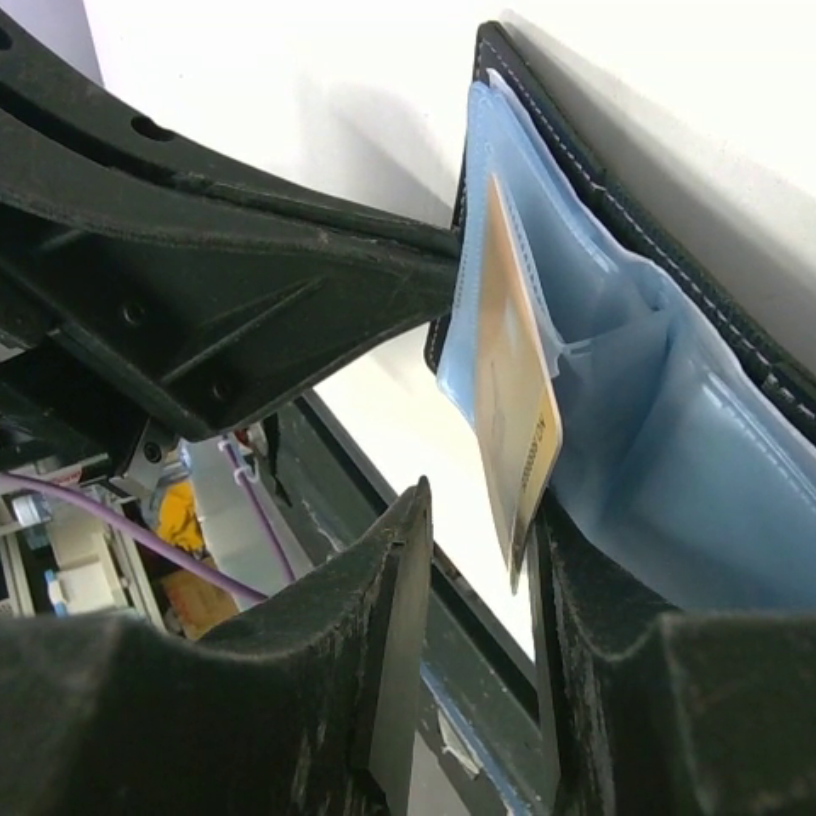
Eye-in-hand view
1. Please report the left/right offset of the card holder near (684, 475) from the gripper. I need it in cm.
Right: 3.4 cm
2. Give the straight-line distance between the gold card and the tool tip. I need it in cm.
3.1 cm
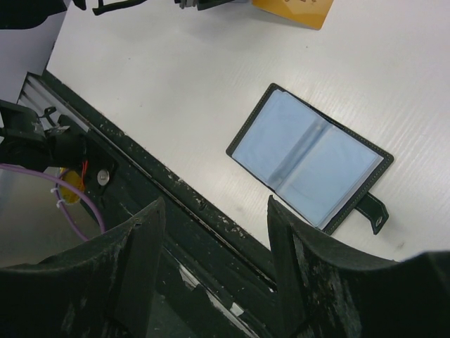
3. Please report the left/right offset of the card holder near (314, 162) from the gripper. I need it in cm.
Right: 10.1 cm
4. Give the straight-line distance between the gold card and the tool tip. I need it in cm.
28.0 cm
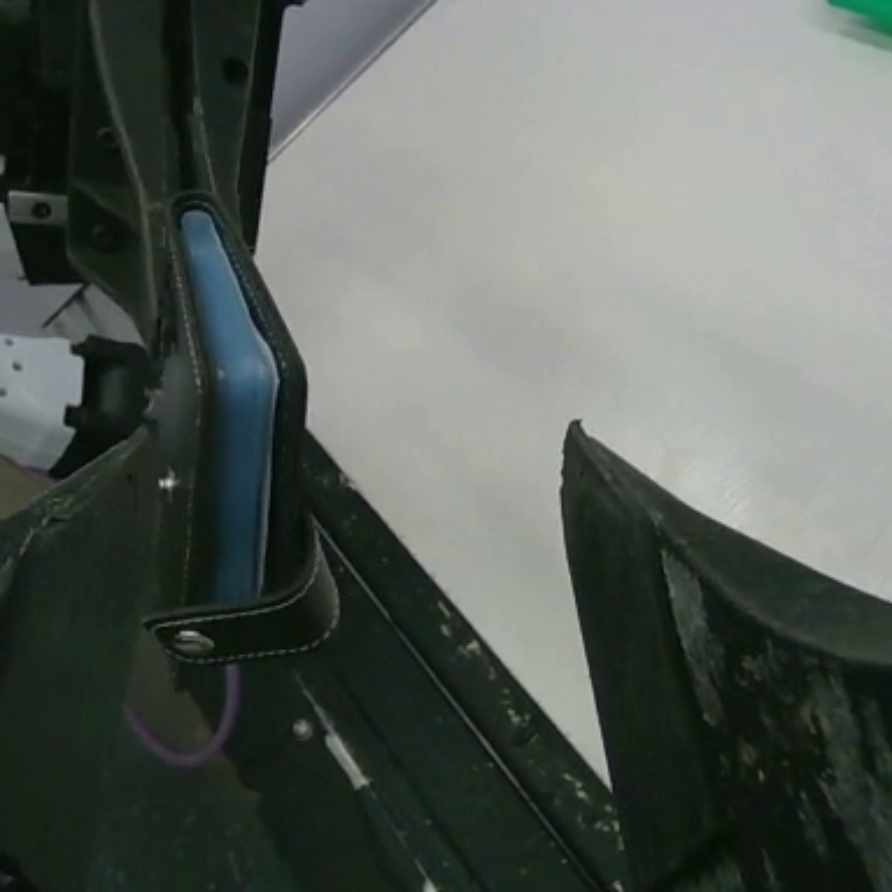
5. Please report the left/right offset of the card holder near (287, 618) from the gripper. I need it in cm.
Left: 1.7 cm
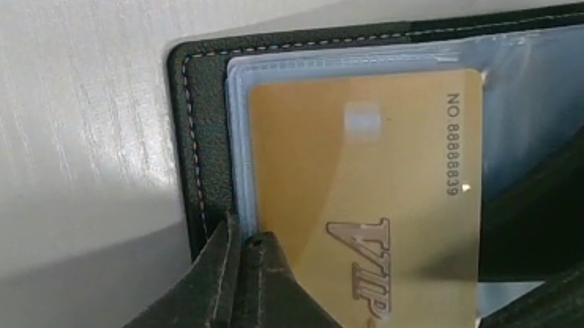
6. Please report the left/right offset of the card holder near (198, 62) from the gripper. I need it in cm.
Left: 1.2 cm
